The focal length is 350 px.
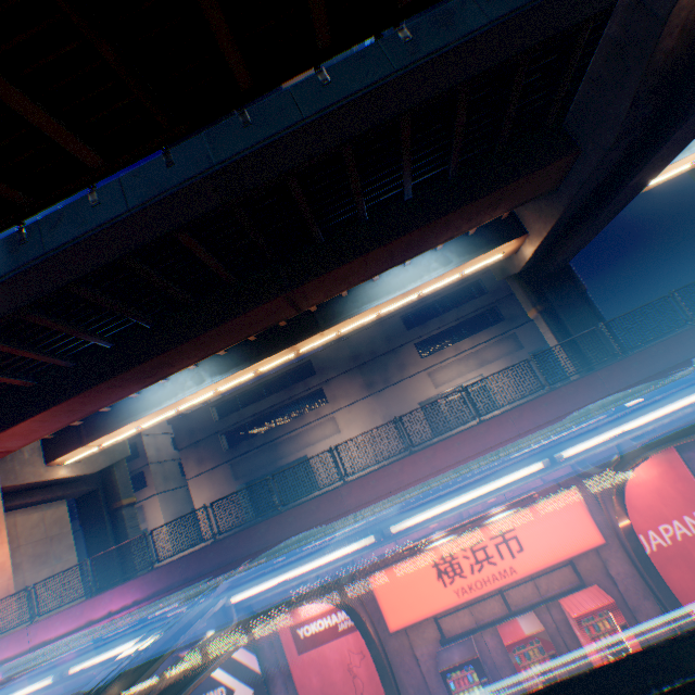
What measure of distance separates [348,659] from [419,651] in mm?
2127

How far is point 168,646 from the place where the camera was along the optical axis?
3559 millimetres

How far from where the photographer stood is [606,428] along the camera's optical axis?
179 inches

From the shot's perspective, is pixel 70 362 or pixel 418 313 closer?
pixel 70 362

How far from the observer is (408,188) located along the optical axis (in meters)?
12.0

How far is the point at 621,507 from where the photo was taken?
8570 mm

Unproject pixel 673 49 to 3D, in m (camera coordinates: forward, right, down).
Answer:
(8.70, 8.17, -7.46)

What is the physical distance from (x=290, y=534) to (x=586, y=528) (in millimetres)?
8874

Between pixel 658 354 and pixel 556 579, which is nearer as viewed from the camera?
pixel 556 579

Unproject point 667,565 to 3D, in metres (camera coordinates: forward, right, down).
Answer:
(9.53, 8.77, 5.97)

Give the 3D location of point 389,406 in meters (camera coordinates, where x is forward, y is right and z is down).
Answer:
(32.06, 3.86, 5.46)

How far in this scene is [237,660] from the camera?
423 inches

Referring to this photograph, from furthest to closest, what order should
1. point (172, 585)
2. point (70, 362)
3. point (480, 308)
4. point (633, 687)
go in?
point (480, 308) > point (70, 362) > point (172, 585) > point (633, 687)

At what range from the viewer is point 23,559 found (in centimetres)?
1797

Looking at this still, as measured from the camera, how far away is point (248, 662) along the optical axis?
10.7m

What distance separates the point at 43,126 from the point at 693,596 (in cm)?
1833

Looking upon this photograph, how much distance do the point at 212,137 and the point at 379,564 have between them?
13723mm

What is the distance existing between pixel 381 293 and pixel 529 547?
11926 mm

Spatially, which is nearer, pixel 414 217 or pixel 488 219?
pixel 414 217

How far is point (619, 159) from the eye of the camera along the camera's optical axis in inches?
463

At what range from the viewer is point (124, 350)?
42.8ft

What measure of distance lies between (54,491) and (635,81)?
30.6 metres

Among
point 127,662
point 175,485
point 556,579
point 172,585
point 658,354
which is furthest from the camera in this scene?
point 175,485
